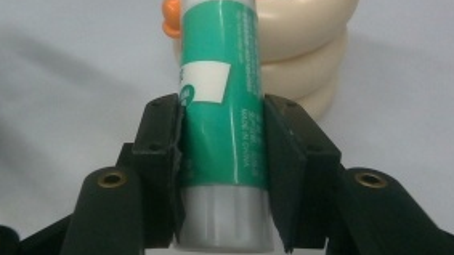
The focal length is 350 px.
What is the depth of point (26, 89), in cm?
28.8
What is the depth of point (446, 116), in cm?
21.7
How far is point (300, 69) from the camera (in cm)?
17.5
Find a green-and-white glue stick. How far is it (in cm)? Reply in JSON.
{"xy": [222, 116], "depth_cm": 8.1}
